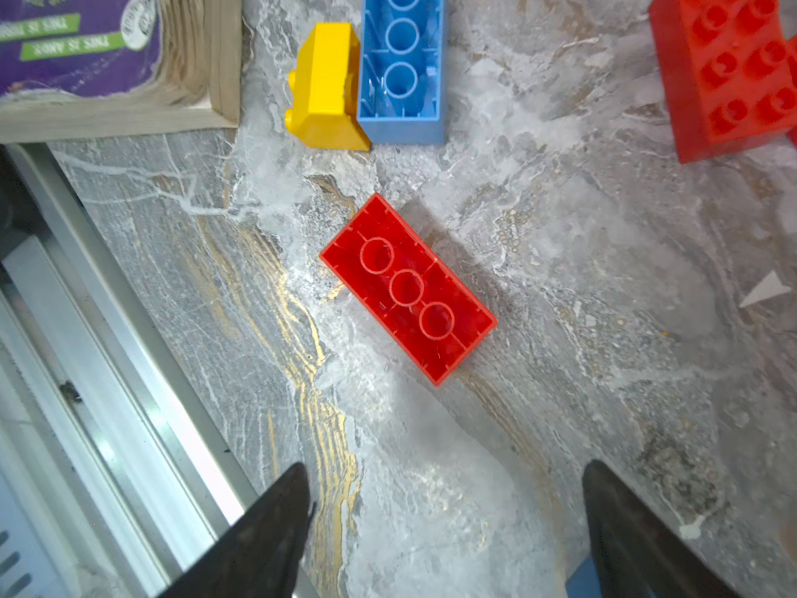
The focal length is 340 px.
If the photo is trimmed a little at a time from the bottom, which of the red brick at [408, 288] or the upturned blue brick at [402, 64] gets cut off first?
=> the red brick
From the camera's view, would pushing the upturned blue brick at [402, 64] on its left side make it slide toward the purple book?
=> no
To move the view from the purple book over to the red brick at [408, 288], should the frame pan left or right?
=> right
